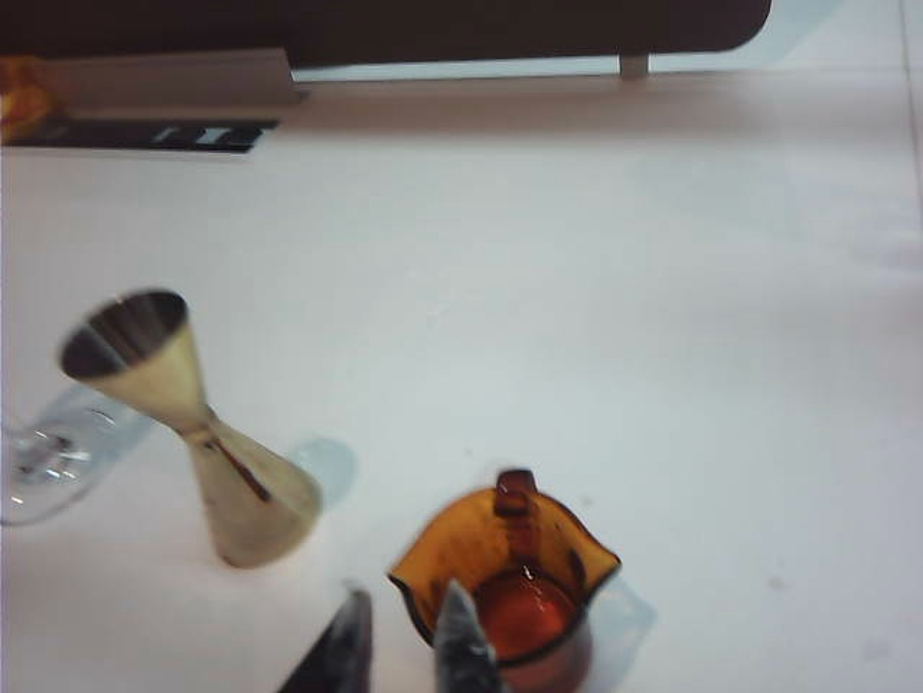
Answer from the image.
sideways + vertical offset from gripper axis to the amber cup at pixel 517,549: Right 2.4cm / down 10.7cm
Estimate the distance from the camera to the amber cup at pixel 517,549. 23.9cm
